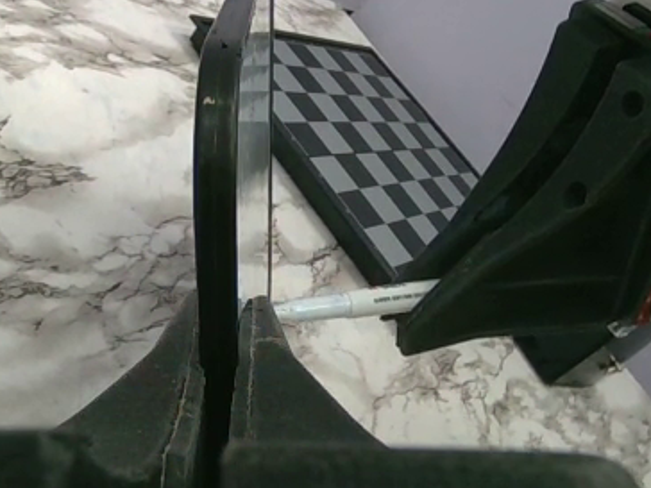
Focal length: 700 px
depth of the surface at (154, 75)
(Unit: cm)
51.3 cm
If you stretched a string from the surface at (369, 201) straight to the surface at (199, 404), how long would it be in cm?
48.3 cm
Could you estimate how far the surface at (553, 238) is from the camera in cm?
24.1 cm
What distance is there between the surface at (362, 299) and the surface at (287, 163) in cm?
31.4 cm
